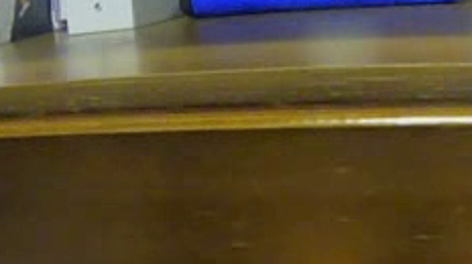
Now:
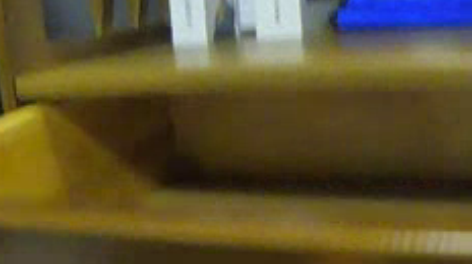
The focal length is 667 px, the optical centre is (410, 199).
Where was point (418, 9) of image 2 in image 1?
out of view
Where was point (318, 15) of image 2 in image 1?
out of view
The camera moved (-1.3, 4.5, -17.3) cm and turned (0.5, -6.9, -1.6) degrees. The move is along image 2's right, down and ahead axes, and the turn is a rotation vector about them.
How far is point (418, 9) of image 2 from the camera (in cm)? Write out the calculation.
In image 1: out of view, so can't triangulate
Estimated depth ≈ 48.2 cm
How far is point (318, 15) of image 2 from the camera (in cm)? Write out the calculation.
In image 1: out of view, so can't triangulate
Estimated depth ≈ 49.4 cm
